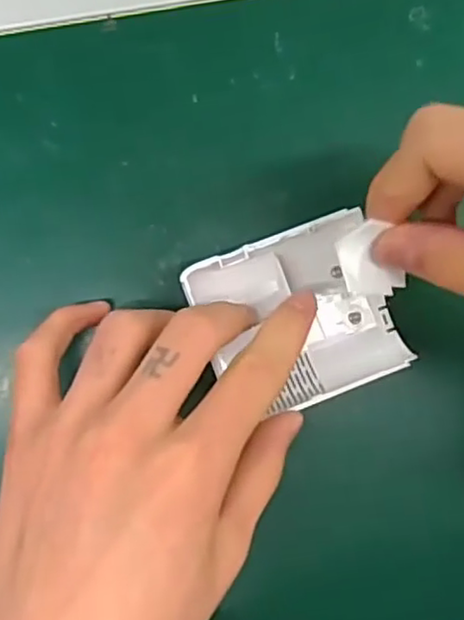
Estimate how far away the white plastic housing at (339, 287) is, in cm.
27.6
